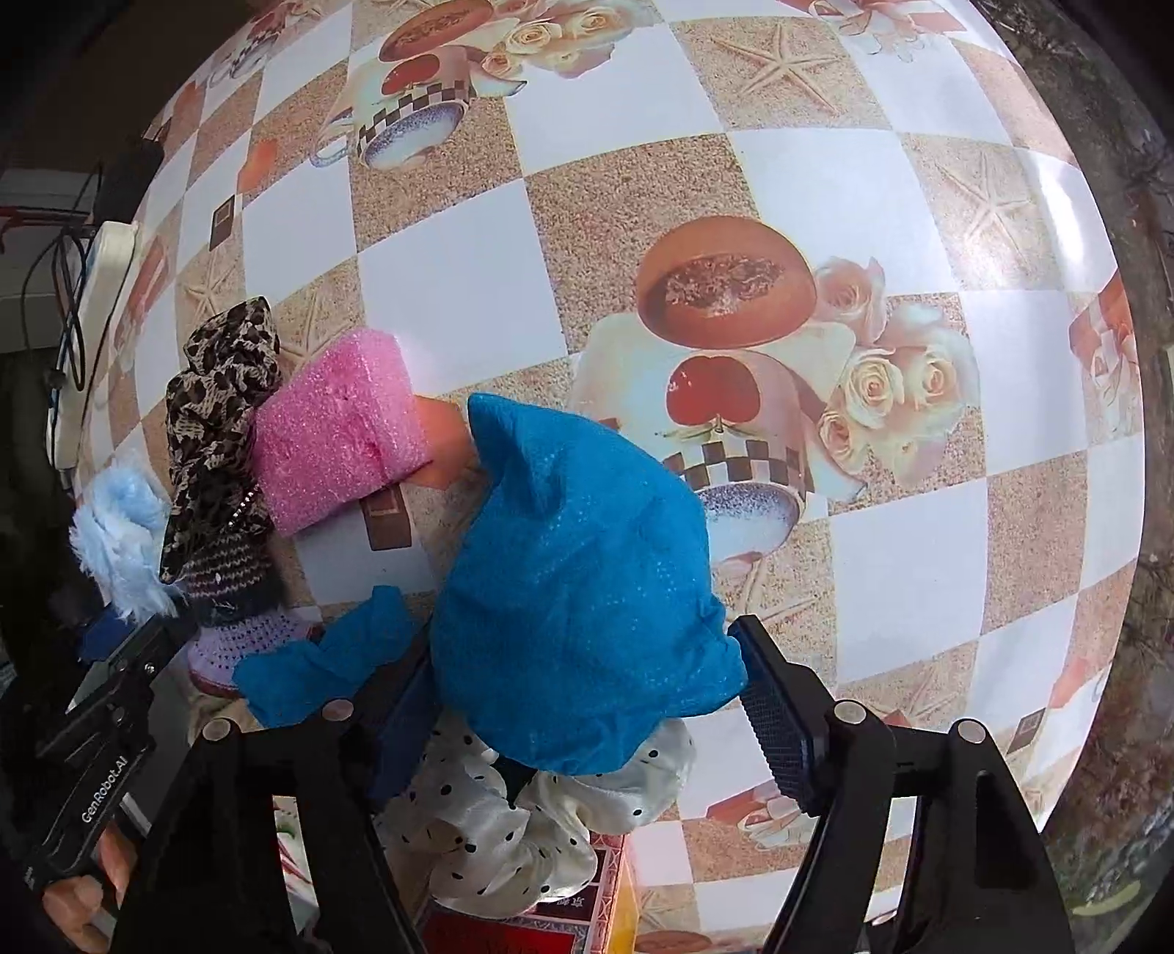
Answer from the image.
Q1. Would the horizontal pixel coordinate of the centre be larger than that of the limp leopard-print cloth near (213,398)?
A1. yes

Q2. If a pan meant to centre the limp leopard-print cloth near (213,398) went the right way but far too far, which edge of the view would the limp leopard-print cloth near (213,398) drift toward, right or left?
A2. right

